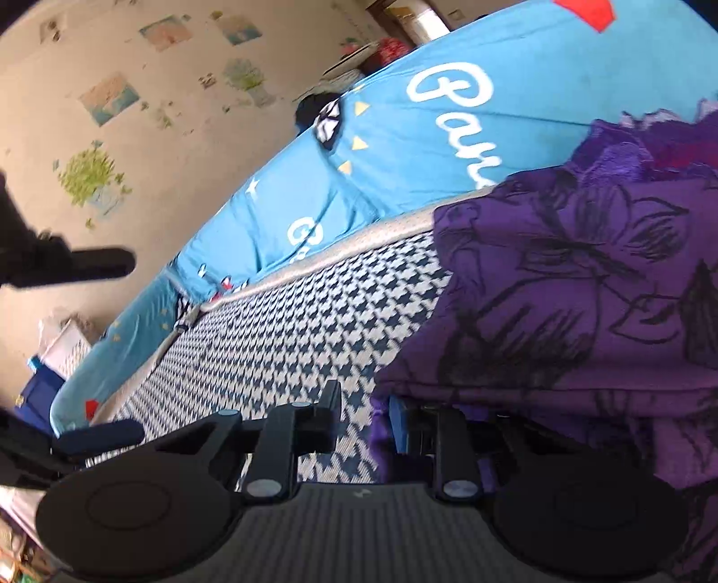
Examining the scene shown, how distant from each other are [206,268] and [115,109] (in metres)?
1.57

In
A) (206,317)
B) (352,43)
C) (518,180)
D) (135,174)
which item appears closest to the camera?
(518,180)

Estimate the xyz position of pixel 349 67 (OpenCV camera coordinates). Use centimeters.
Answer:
(-6.6, -135.8, 150.8)

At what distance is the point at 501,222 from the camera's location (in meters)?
0.18

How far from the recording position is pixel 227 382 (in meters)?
0.38

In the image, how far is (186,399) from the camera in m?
0.43

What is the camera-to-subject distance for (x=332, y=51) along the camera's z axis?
221.4 cm

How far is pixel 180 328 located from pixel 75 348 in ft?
2.26

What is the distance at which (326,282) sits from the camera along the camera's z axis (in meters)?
0.40

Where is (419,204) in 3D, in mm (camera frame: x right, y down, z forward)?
(63, -117, 349)

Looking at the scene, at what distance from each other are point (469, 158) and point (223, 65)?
228.5 cm

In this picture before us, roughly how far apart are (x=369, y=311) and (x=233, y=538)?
0.806 ft

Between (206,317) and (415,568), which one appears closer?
(415,568)

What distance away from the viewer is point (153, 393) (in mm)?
565

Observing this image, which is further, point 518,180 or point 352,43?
point 352,43

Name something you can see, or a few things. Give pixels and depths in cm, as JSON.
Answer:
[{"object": "purple garment", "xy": [583, 277], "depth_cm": 12.4}, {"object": "wall", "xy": [147, 111], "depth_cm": 139.6}, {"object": "blue cushion cover", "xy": [404, 157], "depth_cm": 32.9}, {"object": "houndstooth seat cover", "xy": [278, 341], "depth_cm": 36.2}]

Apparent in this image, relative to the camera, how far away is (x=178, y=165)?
1550 mm

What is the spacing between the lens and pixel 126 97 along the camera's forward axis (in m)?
1.29
